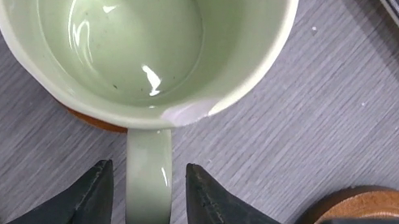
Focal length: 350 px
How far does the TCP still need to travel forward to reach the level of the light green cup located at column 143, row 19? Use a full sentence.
Only counting the approach direction, the light green cup located at column 143, row 19 is forward of the fingertip plane by 7.2 cm.
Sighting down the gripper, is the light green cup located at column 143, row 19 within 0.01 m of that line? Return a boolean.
false
